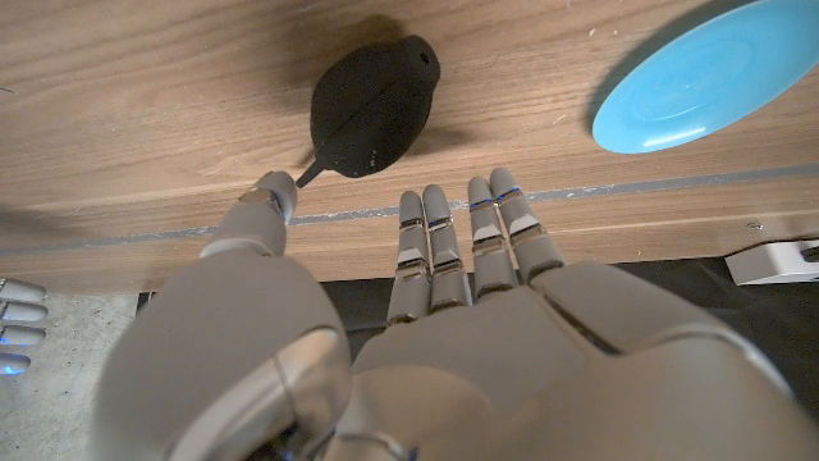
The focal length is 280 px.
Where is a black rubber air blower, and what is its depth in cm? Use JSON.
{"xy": [371, 101], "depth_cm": 12.1}
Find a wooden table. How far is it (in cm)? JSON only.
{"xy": [127, 77], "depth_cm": 15.3}
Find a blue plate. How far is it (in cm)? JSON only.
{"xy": [710, 77], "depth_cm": 15.8}
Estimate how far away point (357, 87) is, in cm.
12.1
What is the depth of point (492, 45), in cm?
14.2
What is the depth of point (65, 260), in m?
0.415
